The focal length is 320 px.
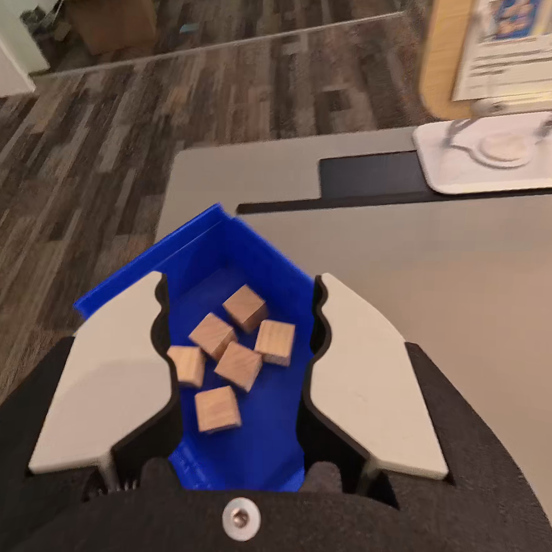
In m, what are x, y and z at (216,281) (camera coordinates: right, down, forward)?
(-0.090, 0.011, 0.461)

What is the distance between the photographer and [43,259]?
1474 mm

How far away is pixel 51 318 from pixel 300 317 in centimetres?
134.7

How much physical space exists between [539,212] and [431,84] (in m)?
0.243

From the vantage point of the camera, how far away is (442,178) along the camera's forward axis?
20.91 inches

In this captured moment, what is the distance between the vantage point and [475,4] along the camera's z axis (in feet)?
1.168

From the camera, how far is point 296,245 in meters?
0.489

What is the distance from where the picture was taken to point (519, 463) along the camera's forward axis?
1.070ft

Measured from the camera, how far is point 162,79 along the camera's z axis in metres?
2.319

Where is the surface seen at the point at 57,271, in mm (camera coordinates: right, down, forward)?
(-1050, -17, 1428)

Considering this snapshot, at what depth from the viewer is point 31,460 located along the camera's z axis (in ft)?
0.175

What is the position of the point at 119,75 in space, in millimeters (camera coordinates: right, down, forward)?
(-1215, -1517, 2438)

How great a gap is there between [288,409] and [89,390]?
1.063ft

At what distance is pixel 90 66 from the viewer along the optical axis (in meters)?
2.595

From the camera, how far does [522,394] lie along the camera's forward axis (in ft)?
1.181
